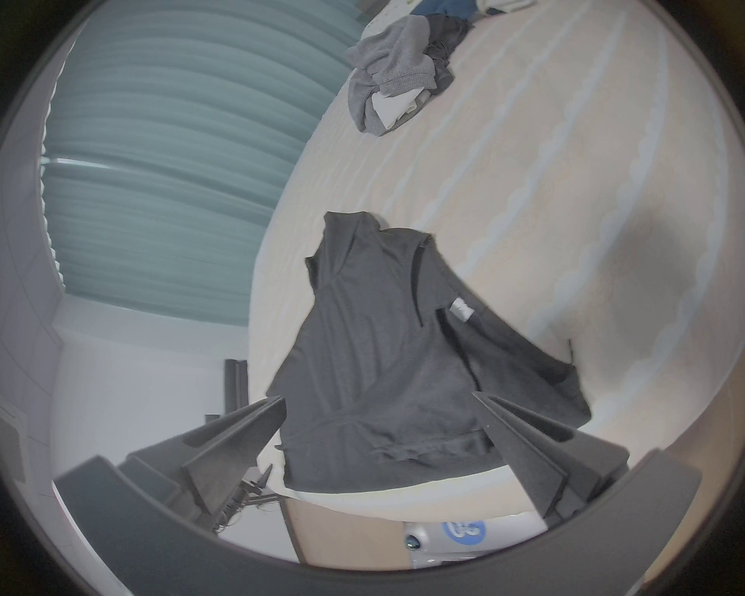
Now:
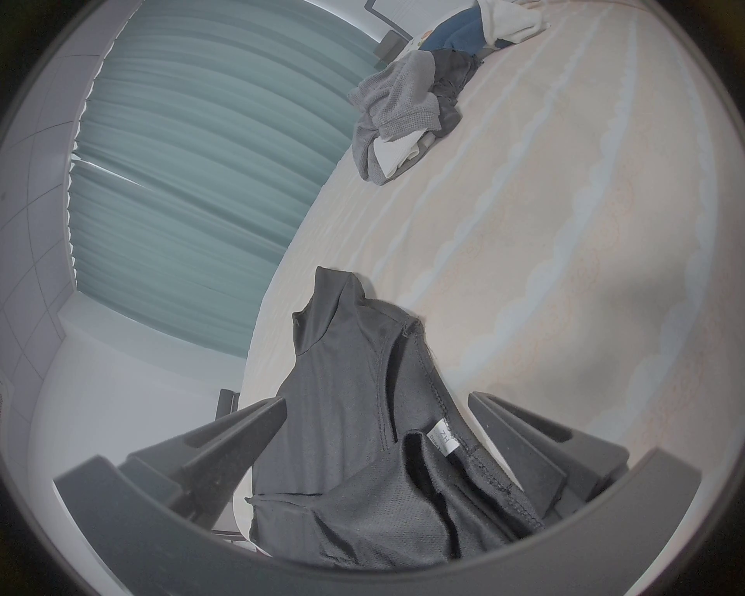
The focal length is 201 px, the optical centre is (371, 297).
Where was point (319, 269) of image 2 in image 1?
[328, 214]
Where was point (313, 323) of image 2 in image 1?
[329, 261]
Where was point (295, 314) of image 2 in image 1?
[307, 259]
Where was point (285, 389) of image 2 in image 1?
[306, 327]
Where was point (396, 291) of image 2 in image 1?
[408, 219]
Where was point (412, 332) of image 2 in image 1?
[427, 244]
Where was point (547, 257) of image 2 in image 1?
[520, 185]
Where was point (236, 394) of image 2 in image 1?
[242, 361]
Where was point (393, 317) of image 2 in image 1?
[410, 236]
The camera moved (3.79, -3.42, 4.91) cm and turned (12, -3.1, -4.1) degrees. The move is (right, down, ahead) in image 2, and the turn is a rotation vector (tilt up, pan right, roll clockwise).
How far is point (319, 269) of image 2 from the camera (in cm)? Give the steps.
In image 1: (328, 214)
Lens distortion: small
Corrected for the turn = (328, 214) rotated by (-12, 3.1, 4.1) degrees = (346, 258)
Disparity in x = 346 − 319 = 27 px
Pixels from centre = 346 − 371 = -25 px
Depth = (focal length × move right − pixels from centre × move ahead) / disparity = (201 × 3.79 − (-25) × 4.91) / 27 = (761.79 − (-122.75)) / 27 = 884.54 / 27 = 32.8 cm
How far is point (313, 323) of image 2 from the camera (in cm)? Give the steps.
In image 1: (329, 261)
Lens distortion: small
Corrected for the turn = (329, 261) rotated by (-12, 3.1, 4.1) degrees = (342, 301)
Disparity in x = 342 − 313 = 29 px
Pixels from centre = 342 − 371 = -29 px
Depth = (focal length × move right − pixels from centre × move ahead) / disparity = (201 × 3.79 − (-29) × 4.91) / 29 = (761.79 − (-142.39)) / 29 = 904.18 / 29 = 31.2 cm
